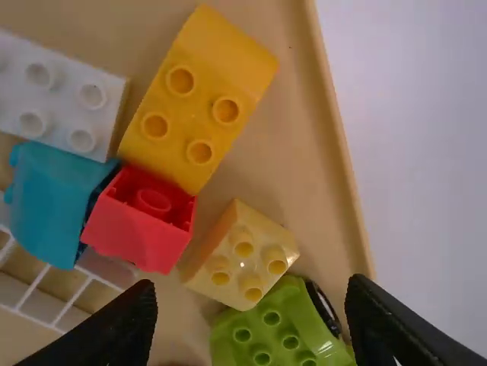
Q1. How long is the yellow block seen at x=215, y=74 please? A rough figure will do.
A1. around 2 inches

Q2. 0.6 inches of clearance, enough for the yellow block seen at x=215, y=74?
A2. no

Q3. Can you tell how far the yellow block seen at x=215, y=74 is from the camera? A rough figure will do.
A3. around 4 inches

